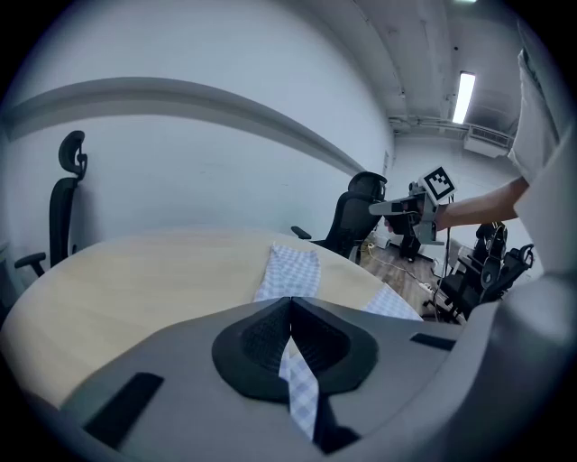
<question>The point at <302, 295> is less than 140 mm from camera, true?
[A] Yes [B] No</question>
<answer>B</answer>
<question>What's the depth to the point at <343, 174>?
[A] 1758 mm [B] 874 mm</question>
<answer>A</answer>
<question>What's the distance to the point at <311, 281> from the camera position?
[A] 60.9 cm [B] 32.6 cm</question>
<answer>B</answer>
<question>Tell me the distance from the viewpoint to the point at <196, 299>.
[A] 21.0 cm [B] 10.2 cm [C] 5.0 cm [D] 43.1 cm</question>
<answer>A</answer>
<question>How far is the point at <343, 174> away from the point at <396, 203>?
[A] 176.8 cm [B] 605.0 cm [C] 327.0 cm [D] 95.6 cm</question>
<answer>A</answer>
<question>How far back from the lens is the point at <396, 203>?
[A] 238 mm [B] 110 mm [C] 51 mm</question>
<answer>A</answer>
